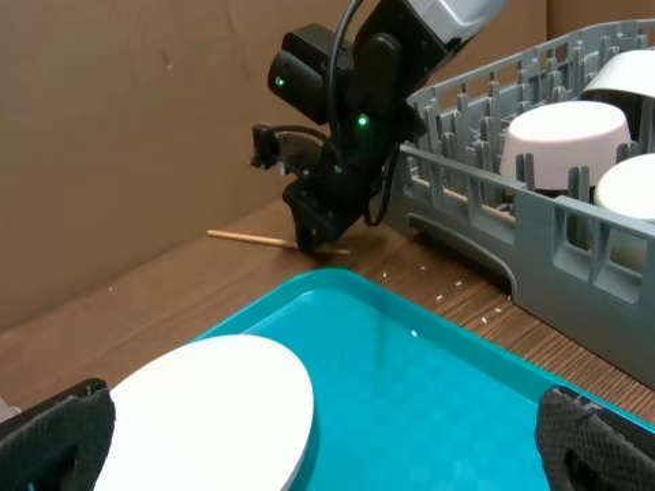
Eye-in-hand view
left/right distance from the fingertips to the white plate seen at (x=214, y=404)
I need it in m. Digits only. Count right as positive. Answer: -0.084
How much do I need to move up or down, in my own frame, to center the gripper on the white plate seen at (x=214, y=404), in m? Digits only. Count up as positive. Answer: -0.181
The gripper needs to line up with the cup seen at (x=573, y=134); what side-to-side move does that take, in m? Digits only. Use signs: + is right. Answer: +0.206
